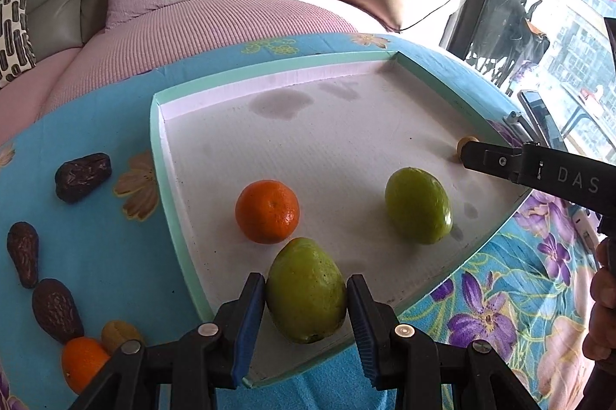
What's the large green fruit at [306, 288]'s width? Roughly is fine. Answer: About 3 centimeters, judging by the image.
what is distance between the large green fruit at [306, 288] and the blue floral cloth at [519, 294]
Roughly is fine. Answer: It's about 18 centimeters.
